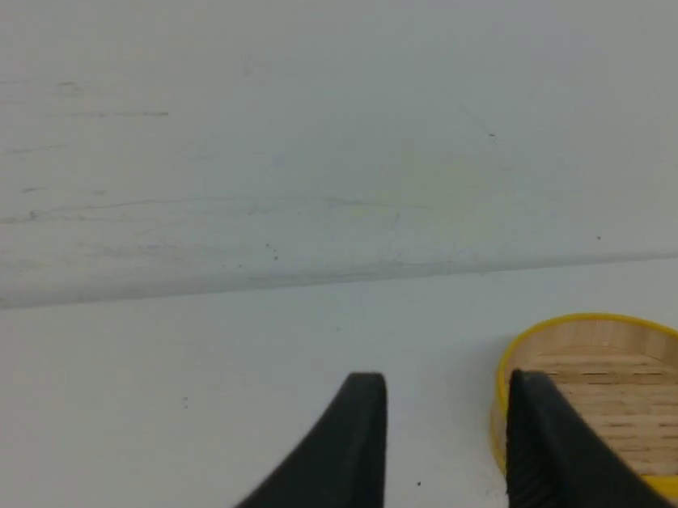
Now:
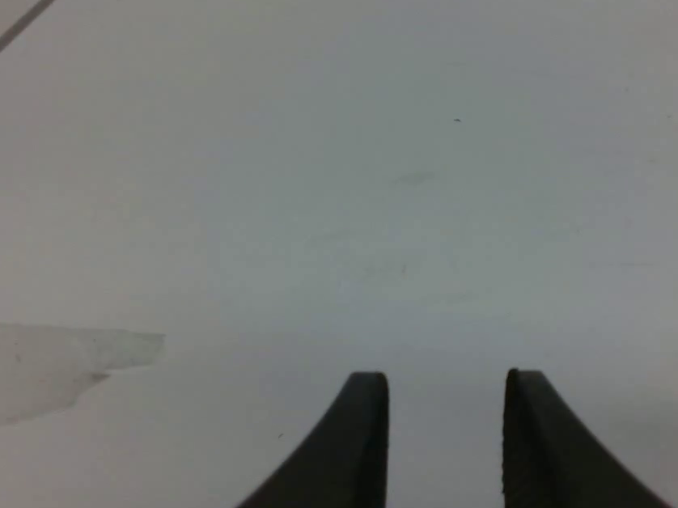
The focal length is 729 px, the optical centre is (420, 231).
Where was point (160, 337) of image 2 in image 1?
out of view
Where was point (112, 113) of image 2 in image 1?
out of view
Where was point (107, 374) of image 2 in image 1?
out of view
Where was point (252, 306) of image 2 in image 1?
out of view
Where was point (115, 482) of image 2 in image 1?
out of view
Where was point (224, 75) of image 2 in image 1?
out of view
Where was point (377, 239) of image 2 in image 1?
out of view
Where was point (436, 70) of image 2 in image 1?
out of view
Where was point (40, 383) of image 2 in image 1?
out of view
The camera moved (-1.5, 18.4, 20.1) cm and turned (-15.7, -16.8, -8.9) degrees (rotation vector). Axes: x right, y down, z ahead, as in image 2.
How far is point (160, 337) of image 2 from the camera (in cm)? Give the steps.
In image 1: out of view, so can't triangulate
Depth ≈ 26.8 cm
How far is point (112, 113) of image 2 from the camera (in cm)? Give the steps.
In image 1: out of view, so can't triangulate
Depth ≈ 37.1 cm
